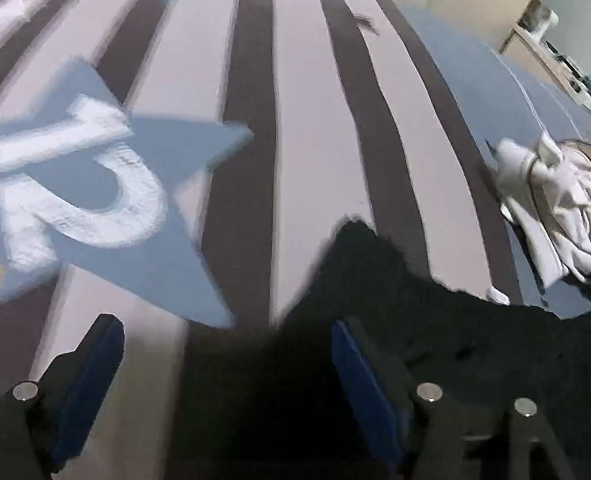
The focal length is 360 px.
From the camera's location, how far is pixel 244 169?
22.4 cm

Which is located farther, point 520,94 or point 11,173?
point 520,94

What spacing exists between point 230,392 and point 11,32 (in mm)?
367

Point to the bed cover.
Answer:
(296, 73)

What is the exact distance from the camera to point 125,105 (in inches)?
8.63

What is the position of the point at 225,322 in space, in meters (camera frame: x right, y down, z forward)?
(-0.034, 0.042, 0.175)

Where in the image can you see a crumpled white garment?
(588, 213)

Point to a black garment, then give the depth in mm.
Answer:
(500, 365), 208 mm

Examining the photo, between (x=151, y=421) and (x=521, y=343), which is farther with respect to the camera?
(x=521, y=343)

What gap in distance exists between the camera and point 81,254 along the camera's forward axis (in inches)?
6.46

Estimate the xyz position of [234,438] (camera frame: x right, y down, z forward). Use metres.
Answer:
(-0.025, 0.093, 0.149)

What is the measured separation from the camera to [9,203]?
159 millimetres

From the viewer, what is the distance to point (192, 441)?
0.466ft

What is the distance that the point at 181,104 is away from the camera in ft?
0.769

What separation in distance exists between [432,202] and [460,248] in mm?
42

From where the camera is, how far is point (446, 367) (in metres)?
0.199

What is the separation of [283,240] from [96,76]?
191 mm

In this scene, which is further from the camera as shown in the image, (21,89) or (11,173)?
(21,89)

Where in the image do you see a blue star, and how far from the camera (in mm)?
(179,166), 209 mm

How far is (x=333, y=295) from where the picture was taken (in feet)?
0.659

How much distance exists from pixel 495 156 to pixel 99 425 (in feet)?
1.348
